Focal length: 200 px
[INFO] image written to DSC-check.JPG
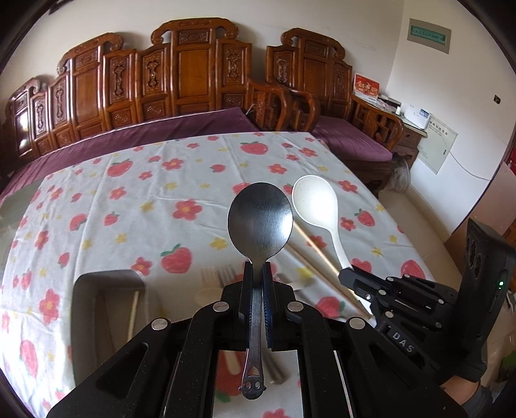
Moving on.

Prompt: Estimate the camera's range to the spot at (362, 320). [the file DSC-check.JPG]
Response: 6.5 cm

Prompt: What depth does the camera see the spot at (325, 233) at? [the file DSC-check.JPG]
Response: 35.2 cm

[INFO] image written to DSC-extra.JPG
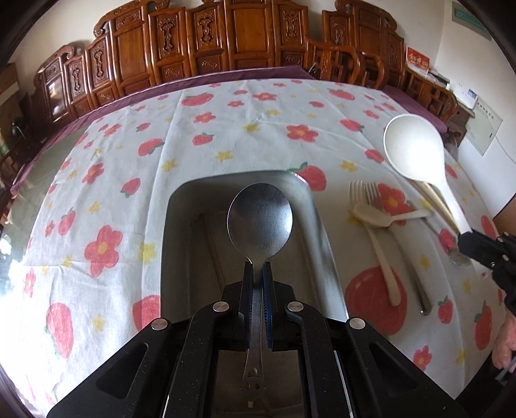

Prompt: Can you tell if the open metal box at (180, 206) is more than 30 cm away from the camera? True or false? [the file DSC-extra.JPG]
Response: False

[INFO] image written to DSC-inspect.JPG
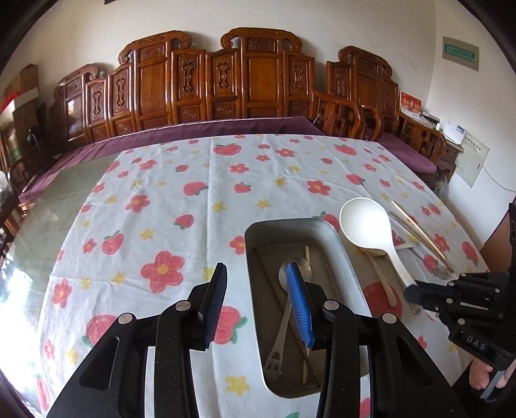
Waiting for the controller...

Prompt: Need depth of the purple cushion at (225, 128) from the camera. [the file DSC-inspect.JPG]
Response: 96.7 cm

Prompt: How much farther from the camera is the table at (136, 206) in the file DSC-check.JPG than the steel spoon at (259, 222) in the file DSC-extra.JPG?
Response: 21.7 cm

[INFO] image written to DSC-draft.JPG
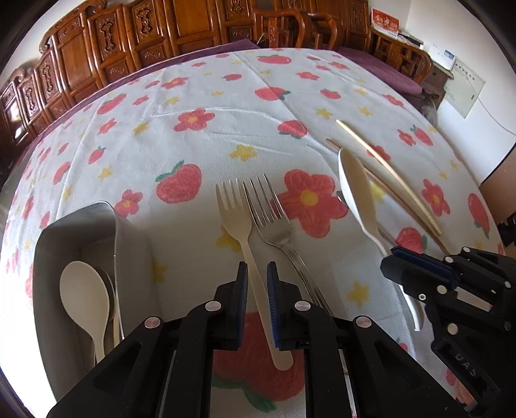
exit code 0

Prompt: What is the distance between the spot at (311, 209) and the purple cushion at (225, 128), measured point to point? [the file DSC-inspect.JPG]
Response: 80.9 cm

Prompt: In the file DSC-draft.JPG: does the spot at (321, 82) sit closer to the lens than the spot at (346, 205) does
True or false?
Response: False

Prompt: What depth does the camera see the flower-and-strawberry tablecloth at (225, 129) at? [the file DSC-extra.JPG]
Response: 31.1 cm

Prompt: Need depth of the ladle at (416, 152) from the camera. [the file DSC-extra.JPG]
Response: 11.8 cm

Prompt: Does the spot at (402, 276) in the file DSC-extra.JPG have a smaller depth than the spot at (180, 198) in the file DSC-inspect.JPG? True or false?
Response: True

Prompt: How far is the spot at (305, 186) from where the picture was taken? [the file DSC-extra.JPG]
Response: 16.8 cm

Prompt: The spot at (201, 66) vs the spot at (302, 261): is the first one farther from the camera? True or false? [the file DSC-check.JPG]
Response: True

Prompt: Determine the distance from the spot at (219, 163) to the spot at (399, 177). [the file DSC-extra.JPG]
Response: 28.0 cm

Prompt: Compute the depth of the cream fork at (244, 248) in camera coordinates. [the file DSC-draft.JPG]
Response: 15.2 cm

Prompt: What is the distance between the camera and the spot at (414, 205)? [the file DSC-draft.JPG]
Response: 16.9 cm

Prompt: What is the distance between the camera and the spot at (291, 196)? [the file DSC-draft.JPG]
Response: 17.4 cm

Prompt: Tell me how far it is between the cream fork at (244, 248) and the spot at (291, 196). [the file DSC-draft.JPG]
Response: 6.3 cm

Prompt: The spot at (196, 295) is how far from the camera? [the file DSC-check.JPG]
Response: 25.0 cm

